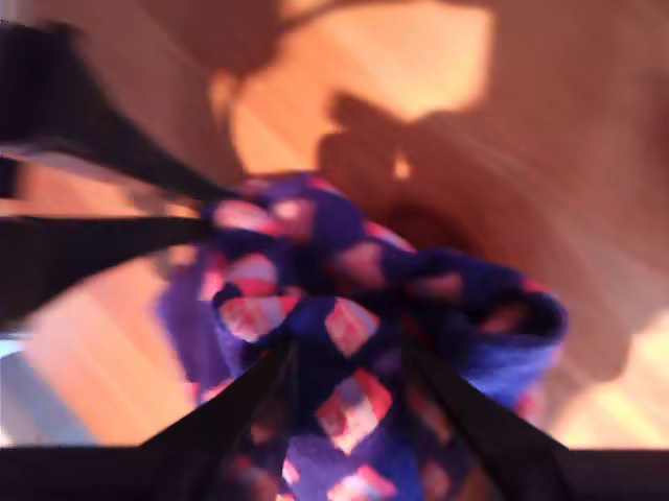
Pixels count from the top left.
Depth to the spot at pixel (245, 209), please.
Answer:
Its depth is about 16.4 cm.
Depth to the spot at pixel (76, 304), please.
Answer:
Its depth is about 26.3 cm.
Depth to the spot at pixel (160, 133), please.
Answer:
Its depth is about 19.5 cm.
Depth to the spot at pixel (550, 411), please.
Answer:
Its depth is about 15.4 cm.
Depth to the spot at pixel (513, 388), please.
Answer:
Its depth is about 12.4 cm.
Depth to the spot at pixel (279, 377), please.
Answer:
Its depth is about 10.6 cm.
